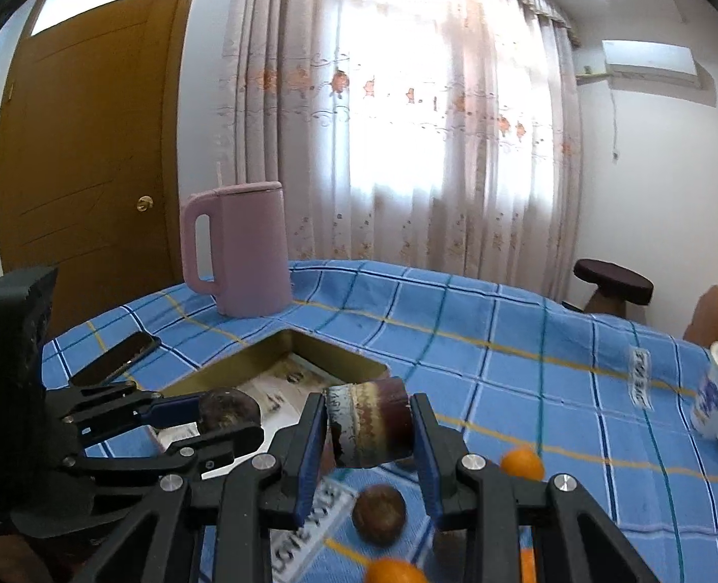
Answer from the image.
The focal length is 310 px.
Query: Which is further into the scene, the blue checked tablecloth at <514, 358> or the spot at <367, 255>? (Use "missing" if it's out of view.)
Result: My answer is the spot at <367, 255>.
